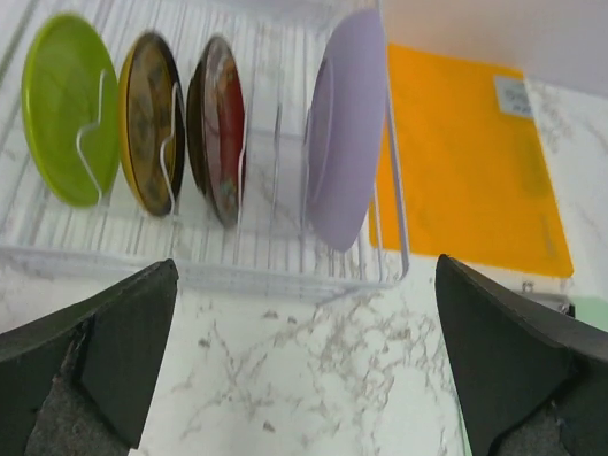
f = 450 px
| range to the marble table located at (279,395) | 37.9 cm. |
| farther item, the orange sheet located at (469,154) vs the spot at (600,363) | The orange sheet located at (469,154). |
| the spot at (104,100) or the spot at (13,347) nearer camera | The spot at (13,347). |
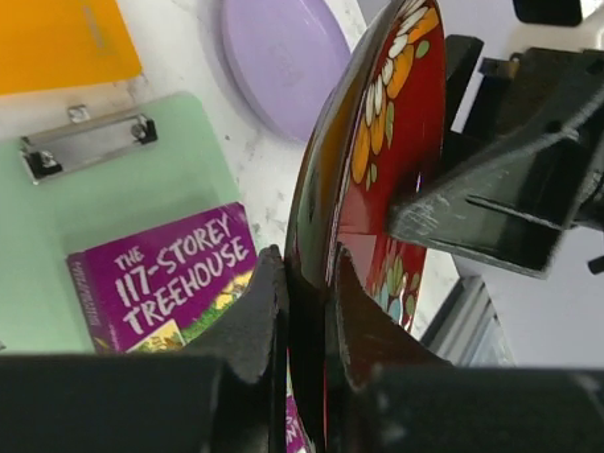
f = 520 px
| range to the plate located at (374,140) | 17.0 cm. |
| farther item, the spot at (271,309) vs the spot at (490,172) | The spot at (490,172). |
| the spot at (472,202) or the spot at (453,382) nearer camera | The spot at (453,382). |
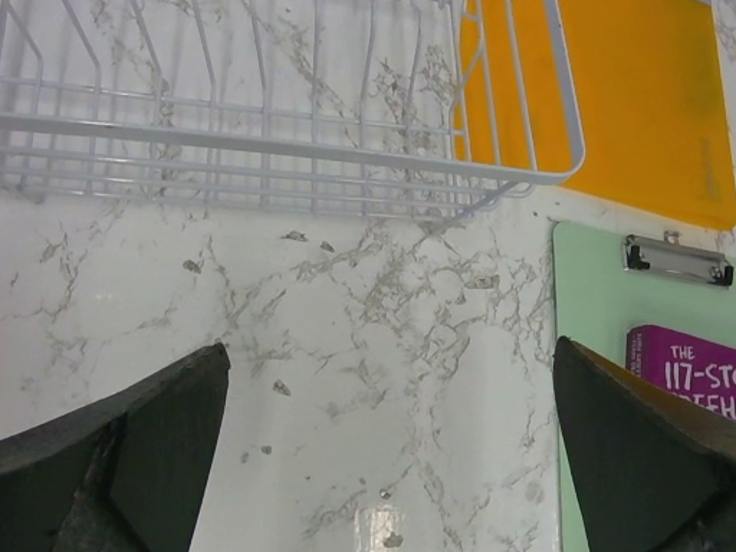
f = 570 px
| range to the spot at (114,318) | 30.3 cm. |
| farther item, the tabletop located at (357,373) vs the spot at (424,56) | The spot at (424,56). |
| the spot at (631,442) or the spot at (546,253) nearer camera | The spot at (631,442). |
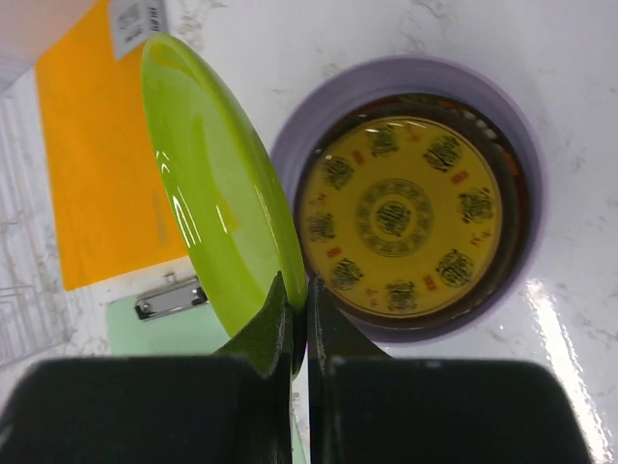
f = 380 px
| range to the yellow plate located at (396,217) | 26.4 cm. |
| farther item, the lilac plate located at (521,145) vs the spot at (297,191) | The spot at (297,191). |
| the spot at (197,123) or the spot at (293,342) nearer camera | The spot at (293,342). |
